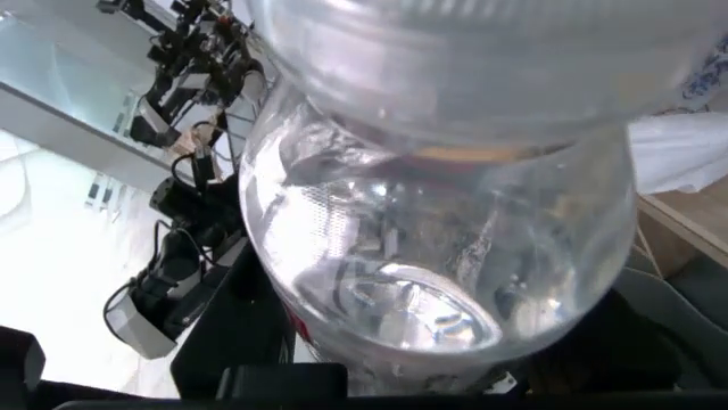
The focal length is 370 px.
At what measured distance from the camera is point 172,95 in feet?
5.63

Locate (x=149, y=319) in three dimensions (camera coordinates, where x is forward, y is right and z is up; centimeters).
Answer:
(65.4, -37.6, -20.8)

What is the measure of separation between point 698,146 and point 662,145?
0.03 meters

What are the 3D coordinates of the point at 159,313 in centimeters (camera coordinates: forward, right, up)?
(65.8, -35.9, -19.9)

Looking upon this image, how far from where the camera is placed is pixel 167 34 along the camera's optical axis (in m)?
1.78

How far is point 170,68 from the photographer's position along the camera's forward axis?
1.67 metres

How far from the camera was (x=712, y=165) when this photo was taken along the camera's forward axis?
0.39 metres

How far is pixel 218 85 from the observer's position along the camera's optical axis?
1819mm

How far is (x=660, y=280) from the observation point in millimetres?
943

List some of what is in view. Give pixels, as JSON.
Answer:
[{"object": "bottle", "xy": [444, 228]}]

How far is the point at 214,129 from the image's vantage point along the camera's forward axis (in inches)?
158.23

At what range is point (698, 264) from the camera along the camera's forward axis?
90.3 cm

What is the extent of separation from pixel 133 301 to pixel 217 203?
0.23m
